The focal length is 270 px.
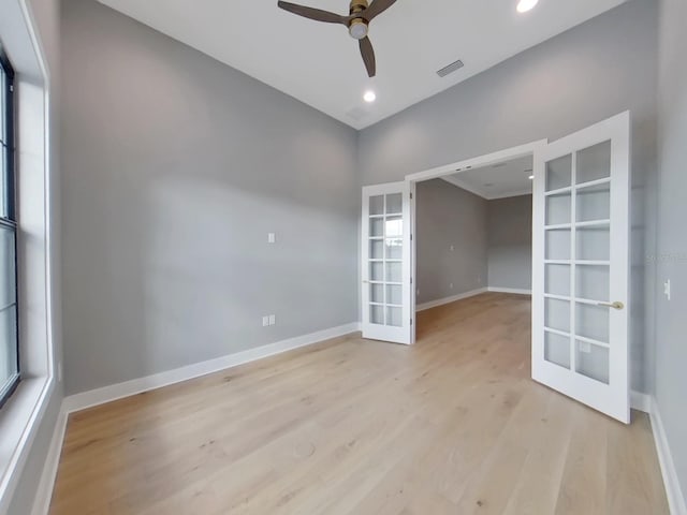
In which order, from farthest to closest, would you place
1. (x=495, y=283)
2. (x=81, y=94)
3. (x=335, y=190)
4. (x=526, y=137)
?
(x=495, y=283) > (x=335, y=190) > (x=526, y=137) > (x=81, y=94)

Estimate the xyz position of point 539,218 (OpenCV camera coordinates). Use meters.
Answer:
(1.84, -0.37, 2.52)

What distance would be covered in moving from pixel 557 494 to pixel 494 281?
8253mm

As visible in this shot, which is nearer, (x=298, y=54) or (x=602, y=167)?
(x=602, y=167)

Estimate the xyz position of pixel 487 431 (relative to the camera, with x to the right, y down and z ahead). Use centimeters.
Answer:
(100, 120, 185)

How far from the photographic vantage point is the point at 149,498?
1355mm

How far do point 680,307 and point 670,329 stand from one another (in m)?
0.29

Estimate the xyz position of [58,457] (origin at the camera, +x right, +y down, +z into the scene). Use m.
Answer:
(-1.72, 1.21, 1.62)

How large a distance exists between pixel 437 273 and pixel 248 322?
480cm

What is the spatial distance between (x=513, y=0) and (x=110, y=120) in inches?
136

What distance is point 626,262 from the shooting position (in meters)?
1.90

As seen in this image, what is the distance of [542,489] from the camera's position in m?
1.39

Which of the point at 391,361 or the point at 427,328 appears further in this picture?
the point at 427,328

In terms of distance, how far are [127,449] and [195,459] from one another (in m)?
0.49

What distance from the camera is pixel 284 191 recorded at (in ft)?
11.3

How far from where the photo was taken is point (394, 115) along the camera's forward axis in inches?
152

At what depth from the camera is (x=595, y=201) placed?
218 centimetres

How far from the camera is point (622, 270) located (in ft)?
6.29

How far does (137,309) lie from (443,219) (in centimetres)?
626

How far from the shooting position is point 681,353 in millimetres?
1284

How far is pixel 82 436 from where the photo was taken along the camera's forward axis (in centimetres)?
182

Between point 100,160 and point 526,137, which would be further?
point 526,137

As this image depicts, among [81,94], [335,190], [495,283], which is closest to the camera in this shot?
[81,94]
